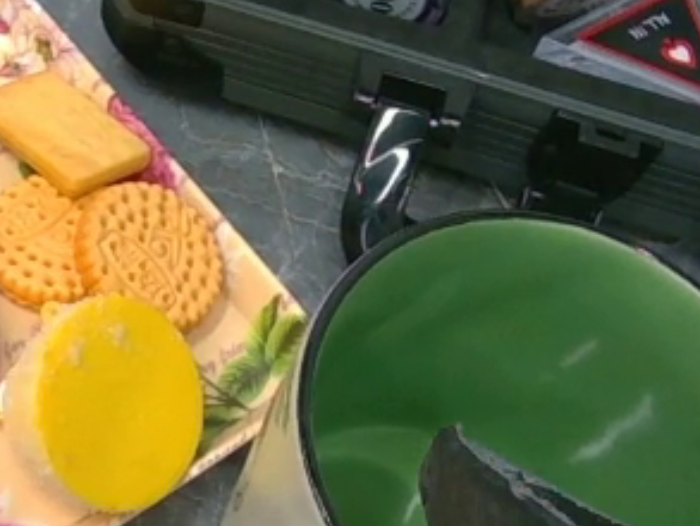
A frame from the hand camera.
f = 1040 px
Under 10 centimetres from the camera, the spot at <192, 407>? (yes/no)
No.
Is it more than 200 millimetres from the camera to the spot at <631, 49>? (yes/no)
Yes.
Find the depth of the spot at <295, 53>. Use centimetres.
33.7 centimetres.
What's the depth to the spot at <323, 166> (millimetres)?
366 millimetres.
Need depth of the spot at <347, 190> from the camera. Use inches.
14.3 inches.
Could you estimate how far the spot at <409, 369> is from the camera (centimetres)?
27.3 centimetres.
